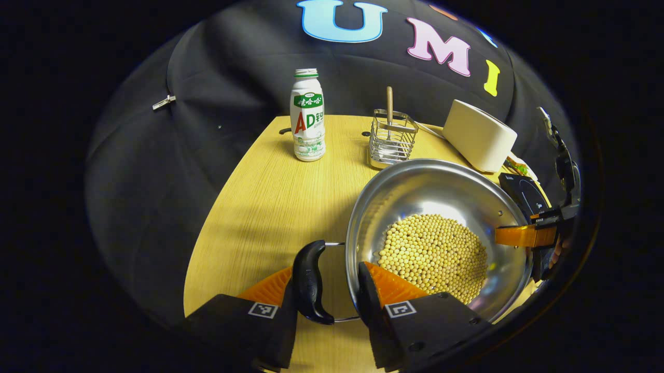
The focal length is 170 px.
### distance camera point x=273, y=189
Answer in cm.
About 26.0 centimeters

### hey which is further back, point x=190, y=186 or point x=318, y=146
Point x=190, y=186

### distance camera point x=284, y=127
Answer in cm.
About 44.7 centimeters

### How far does point x=261, y=258 lie from the point of view of this shot (cm)?
About 17.3 centimeters

### How far away does point x=347, y=105 sit from the point where this was shot (cm)?
About 57.5 centimeters

### Where along the depth axis is point x=355, y=275, counting from the camera (cm)?
About 10.6 centimeters

### how far between point x=347, y=105 and point x=318, y=146
Answer in cm.
About 40.2 centimeters

### Distance of point x=355, y=275 relative to point x=190, y=186 (cm)?
About 72.4 centimeters

